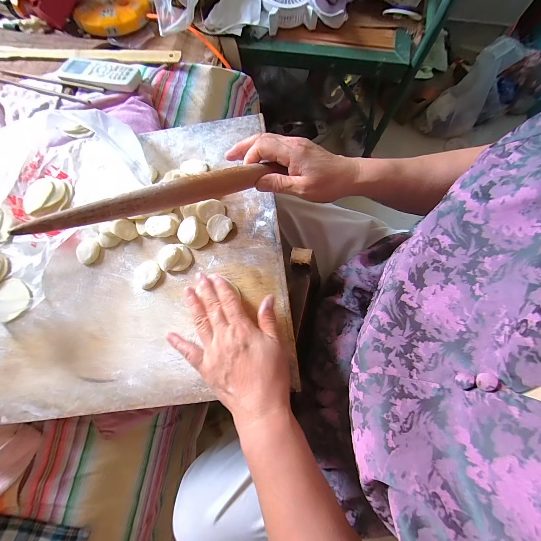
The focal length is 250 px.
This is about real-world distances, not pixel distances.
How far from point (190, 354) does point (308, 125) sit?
3.203 feet

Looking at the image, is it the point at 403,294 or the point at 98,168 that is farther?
the point at 98,168

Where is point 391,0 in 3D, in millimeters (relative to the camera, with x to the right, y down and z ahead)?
(280, -622, 573)

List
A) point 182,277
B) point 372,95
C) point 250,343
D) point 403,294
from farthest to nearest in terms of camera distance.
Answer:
point 372,95 > point 182,277 > point 250,343 > point 403,294

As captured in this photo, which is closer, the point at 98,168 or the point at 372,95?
the point at 98,168

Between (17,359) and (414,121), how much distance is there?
1.340 metres

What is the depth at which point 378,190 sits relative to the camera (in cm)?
30.5

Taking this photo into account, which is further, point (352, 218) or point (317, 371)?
point (352, 218)

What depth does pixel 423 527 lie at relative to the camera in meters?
0.154

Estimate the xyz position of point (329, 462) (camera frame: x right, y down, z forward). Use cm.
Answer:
(7.4, 23.9, 31.0)

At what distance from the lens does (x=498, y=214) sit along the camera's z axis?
0.612 ft

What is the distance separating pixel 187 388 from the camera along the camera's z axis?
0.941 ft

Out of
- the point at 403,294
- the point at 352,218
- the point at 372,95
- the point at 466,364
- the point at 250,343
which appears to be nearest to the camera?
the point at 466,364

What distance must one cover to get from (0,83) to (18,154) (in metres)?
0.231

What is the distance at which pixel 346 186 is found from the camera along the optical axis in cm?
29.6

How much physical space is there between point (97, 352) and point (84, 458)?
18.0cm

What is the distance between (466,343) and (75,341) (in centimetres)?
41.6

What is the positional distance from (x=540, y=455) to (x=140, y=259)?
392mm

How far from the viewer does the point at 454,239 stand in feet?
0.671

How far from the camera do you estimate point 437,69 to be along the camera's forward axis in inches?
37.91

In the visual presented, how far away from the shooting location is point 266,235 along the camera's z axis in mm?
326

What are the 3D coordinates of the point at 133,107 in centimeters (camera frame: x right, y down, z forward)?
(-24.3, -29.0, 44.2)

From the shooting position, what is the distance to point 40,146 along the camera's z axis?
0.399 metres
